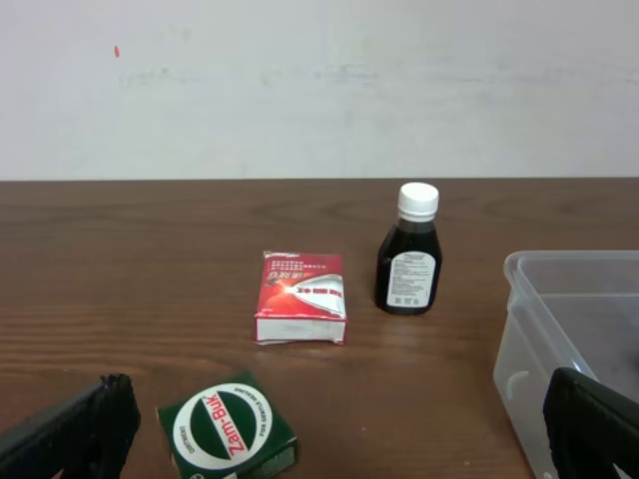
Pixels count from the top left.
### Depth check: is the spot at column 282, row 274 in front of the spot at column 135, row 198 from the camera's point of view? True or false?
True

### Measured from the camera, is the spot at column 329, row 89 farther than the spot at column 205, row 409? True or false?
True

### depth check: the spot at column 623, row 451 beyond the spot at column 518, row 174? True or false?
False

